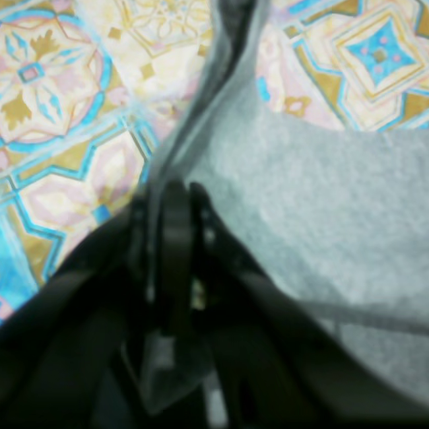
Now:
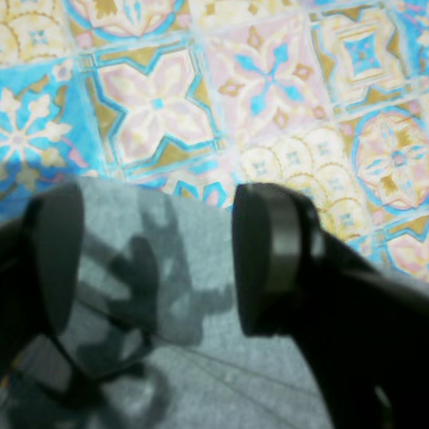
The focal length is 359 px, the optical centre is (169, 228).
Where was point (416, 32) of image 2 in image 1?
out of view
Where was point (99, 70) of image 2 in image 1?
[21, 193]
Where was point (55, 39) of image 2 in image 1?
out of view
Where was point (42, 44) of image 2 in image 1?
out of view
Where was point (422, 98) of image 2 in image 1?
out of view
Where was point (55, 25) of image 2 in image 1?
out of view
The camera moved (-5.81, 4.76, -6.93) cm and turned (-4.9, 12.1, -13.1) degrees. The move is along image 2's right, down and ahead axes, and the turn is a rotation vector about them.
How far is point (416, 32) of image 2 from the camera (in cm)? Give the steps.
Same point in image 1: out of view, so can't triangulate
Depth ≈ 29.9 cm
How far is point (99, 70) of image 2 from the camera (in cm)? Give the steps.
Same point in image 1: (21, 193)
Lens distortion: small
Without the rotation = (21, 193) rotated by (4.9, -12.1, 13.1) degrees = (-63, 109)
Parallax in x = -63 − 99 = -162 px
Pixels from centre = -63 − 169 = -232 px
Depth = (focal length × move right − pixels from centre × move ahead) ÷ parallax = (359 × (-5.81) − (-232) × (-6.93)) ÷ (-162) = (-2085.79 − 1607.76) ÷ (-162) = -3693.55 ÷ (-162) = 22.8 cm
